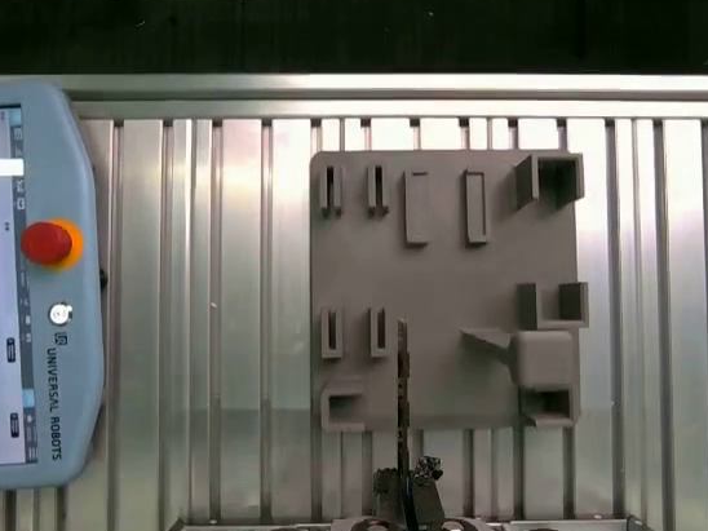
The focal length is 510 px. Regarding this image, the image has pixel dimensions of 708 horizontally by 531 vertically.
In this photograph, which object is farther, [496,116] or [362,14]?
[362,14]

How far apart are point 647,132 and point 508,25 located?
96.1 cm

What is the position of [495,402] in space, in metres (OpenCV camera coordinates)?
(0.110, 0.106, 0.391)

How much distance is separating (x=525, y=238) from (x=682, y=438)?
20.3cm

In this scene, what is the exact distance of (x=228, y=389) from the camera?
15.74 inches

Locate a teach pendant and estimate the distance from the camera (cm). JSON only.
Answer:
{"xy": [17, 286], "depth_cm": 37.5}

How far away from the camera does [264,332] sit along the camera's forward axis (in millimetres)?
402

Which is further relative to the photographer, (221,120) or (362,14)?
(362,14)

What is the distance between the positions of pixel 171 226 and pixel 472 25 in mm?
1082

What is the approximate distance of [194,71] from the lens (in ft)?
4.068

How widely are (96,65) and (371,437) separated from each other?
1.233 metres

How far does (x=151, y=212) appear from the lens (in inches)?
16.08

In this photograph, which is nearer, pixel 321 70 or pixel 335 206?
pixel 335 206

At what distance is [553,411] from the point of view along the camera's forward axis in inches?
14.52

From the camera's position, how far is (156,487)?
15.56 inches

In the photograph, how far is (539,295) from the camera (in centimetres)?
35.7

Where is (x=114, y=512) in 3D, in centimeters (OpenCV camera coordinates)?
(-18.6, 19.2, 39.6)

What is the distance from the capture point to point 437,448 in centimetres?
39.4
